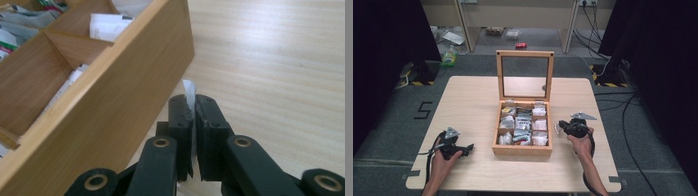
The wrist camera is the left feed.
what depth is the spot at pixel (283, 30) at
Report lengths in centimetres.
about 21 cm

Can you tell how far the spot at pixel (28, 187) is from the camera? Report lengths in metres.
about 0.08 m

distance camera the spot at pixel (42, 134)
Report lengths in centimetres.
about 9 cm

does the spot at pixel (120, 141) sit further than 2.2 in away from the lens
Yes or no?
yes

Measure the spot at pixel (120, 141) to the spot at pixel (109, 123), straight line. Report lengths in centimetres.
about 2 cm

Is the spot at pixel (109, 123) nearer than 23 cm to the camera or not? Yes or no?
yes

